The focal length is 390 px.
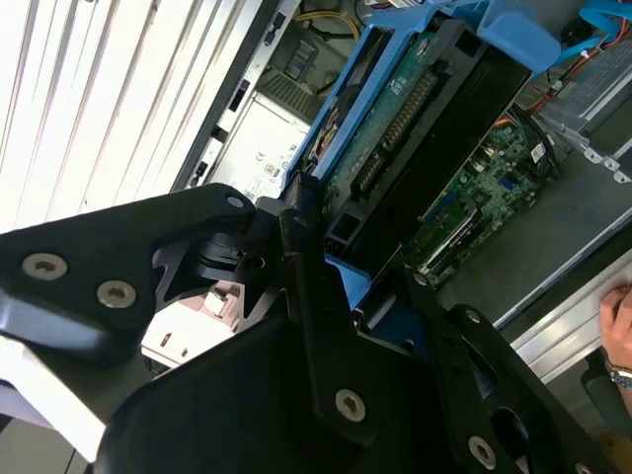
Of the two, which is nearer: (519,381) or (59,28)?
(519,381)

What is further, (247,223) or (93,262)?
(247,223)

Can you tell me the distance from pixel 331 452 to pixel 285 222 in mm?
67

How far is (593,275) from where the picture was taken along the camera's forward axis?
34.6 centimetres

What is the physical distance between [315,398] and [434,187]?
80 mm

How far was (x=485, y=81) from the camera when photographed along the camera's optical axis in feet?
0.352

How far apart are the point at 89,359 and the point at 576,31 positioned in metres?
0.474

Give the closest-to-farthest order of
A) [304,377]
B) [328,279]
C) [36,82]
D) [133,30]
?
[304,377] → [328,279] → [133,30] → [36,82]

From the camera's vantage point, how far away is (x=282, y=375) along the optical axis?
0.074 metres

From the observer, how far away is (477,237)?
1.674ft

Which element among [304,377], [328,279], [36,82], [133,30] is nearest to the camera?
[304,377]

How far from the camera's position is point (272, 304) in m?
0.098

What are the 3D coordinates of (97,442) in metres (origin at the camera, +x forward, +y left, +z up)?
(0.061, 0.034, -0.033)

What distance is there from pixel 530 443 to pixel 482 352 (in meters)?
0.025

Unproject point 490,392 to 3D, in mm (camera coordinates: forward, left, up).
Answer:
(100, -45, -41)

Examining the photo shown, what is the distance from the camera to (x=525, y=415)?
0.094 metres

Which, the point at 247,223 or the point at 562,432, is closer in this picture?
the point at 562,432

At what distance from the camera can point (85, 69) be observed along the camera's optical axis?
1.528 feet

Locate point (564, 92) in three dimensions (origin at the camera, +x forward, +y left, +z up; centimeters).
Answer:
(35.8, -23.1, 13.1)

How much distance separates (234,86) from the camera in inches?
11.75

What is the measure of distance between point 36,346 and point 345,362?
0.054 meters

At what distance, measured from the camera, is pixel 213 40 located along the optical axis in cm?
44.2

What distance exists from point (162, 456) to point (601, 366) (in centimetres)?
88.2
